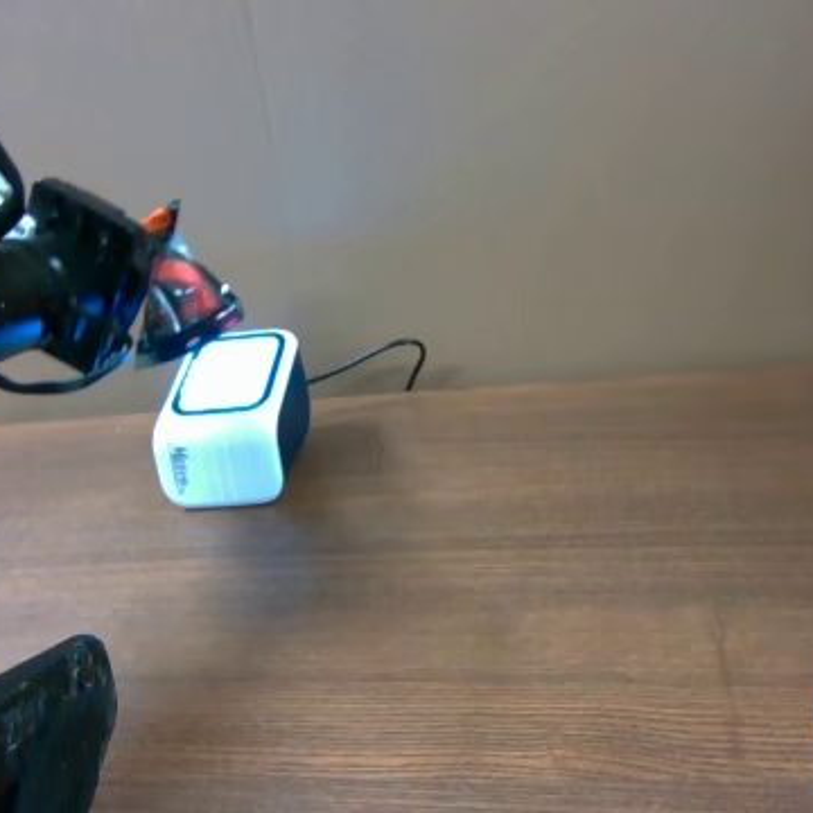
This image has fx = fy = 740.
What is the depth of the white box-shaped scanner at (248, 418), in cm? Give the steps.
Real span ≈ 10.4 cm
Opposite edges: (159, 418), (310, 418)
Span in pixels = 310 - 159 = 151 px
Depth = focal length * real span / span in pixels = 740 * 10.4 / 151 = 51.0 cm
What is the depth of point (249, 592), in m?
0.419
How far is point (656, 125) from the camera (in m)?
0.553
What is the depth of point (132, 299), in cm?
43.2
